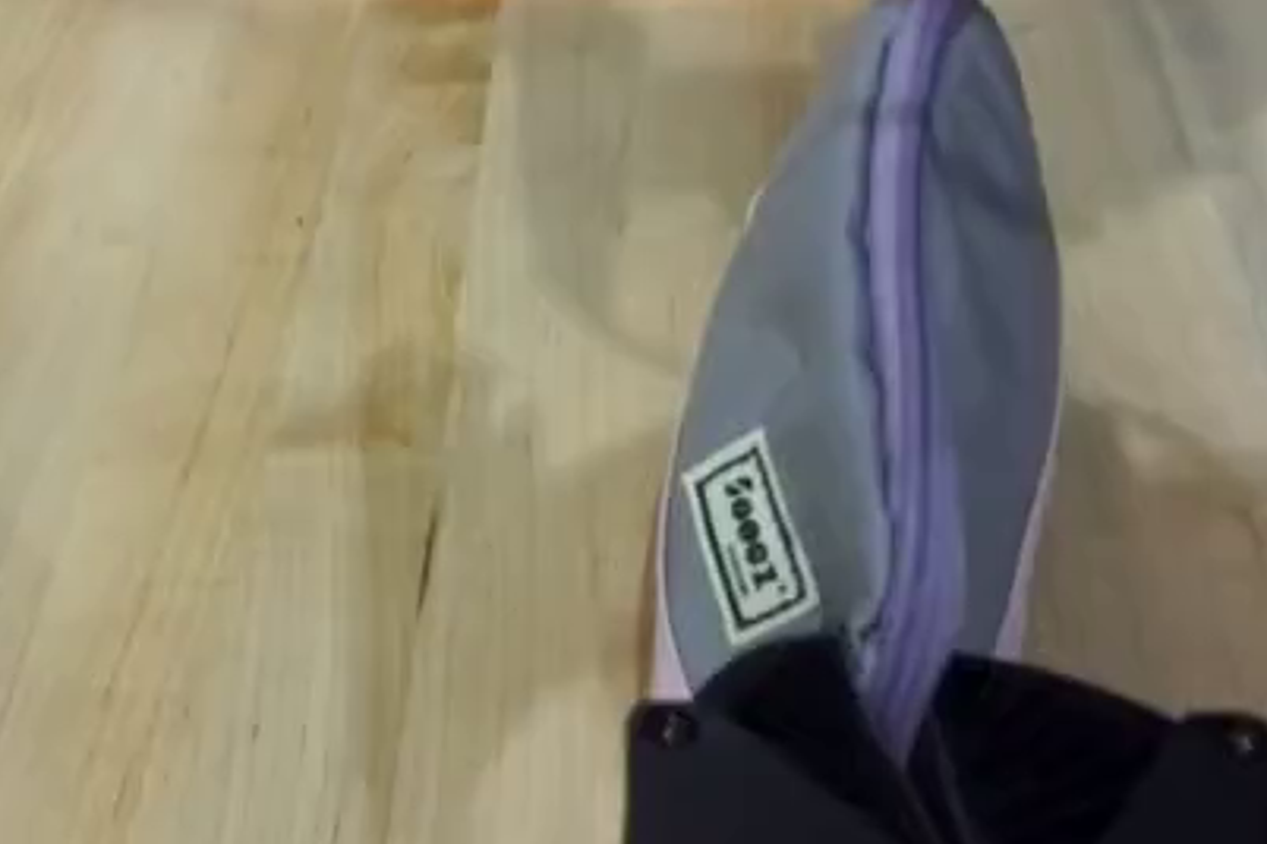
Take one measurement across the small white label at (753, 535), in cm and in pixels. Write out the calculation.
Actual size ~ 1.7 cm
Edges: (704, 552), (791, 523)
Apparent size = sqrt((791 - 704)**2 + (552 - 523)**2) = 92 px
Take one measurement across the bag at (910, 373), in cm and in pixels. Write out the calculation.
Actual size ~ 6.6 cm
Edges: (707, 338), (1061, 399)
Apparent size = sqrt((1061 - 707)**2 + (399 - 338)**2) = 359 px
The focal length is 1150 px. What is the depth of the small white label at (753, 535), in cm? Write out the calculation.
Depth = focal length * actual size / apparent size = 1150 * 1.7 / 92 = 21.2 cm
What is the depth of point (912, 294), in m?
0.19
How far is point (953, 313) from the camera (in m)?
0.20
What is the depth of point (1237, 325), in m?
0.33
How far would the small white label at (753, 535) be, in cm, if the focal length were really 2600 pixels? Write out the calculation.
Depth = focal length * actual size / apparent size = 2600 * 1.7 / 92 = 48.0 cm
